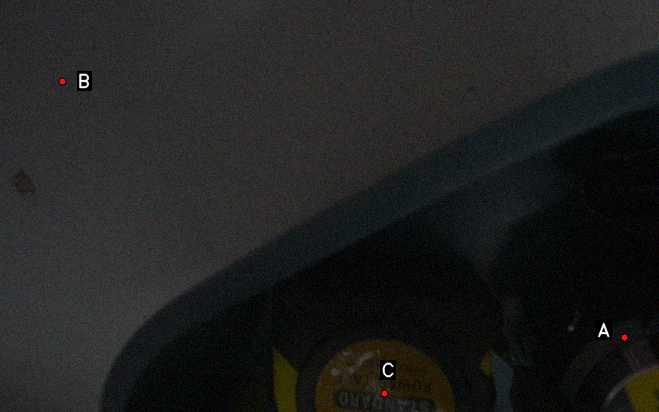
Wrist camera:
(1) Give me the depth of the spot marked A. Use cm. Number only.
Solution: 8.0
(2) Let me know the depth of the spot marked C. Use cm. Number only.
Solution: 8.2
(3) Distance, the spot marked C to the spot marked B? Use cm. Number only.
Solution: 14.7
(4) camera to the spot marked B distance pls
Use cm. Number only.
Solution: 12.4
